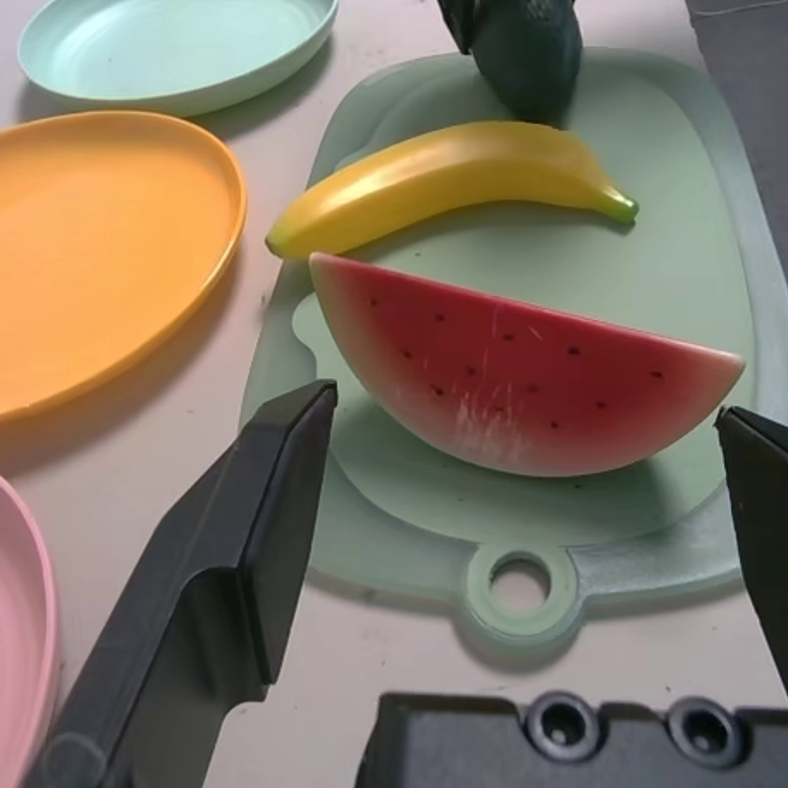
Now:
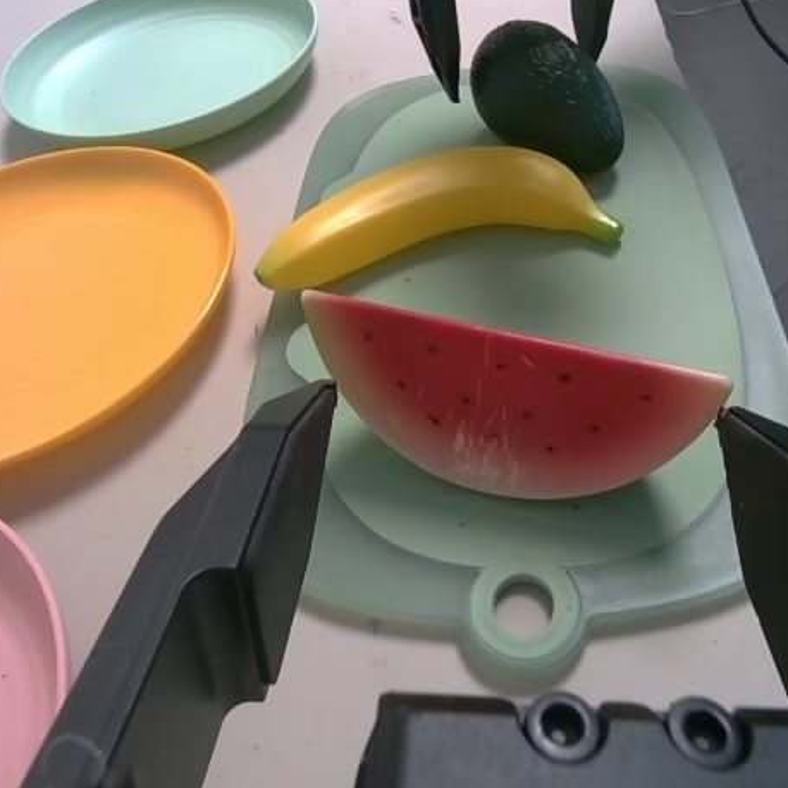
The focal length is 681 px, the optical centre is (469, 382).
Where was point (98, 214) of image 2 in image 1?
[110, 177]
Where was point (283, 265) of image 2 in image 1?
[294, 234]
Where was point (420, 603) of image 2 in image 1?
[416, 575]
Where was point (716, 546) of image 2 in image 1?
[719, 531]
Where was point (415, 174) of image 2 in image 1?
[431, 147]
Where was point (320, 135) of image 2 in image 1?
[337, 107]
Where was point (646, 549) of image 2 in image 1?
[646, 531]
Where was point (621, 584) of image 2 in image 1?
[621, 565]
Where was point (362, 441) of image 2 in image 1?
[364, 410]
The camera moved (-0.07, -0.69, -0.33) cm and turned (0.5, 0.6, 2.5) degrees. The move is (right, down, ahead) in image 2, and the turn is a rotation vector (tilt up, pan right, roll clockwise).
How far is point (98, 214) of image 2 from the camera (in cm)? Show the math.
In image 1: (110, 177)
Lens distortion: small
Without the rotation = (110, 177) rotated by (-0.5, -0.6, -2.5) degrees = (93, 198)
Disparity in y = 198 - 214 = -16 px
Pixels from centre = 198 - 382 = -184 px
Depth = (focal length * move down - pixels from centre * move ahead) / disparity = (681 * (-0.69) - (-184) * (-0.33)) / (-16) = (-469.89 - 60.72) / (-16) = -530.61 / (-16) = 33.2 cm
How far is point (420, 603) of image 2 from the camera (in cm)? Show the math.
In image 1: (416, 575)
Lens distortion: small
Without the rotation = (416, 575) rotated by (-0.5, -0.6, -2.5) degrees = (417, 584)
Disparity in y = 584 - 603 = -19 px
Pixels from centre = 584 - 382 = 202 px
Depth = (focal length * move down - pixels from centre * move ahead) / disparity = (681 * (-0.69) - 202 * (-0.33)) / (-19) = (-469.89 - (-66.66)) / (-19) = -403.23 / (-19) = 21.2 cm
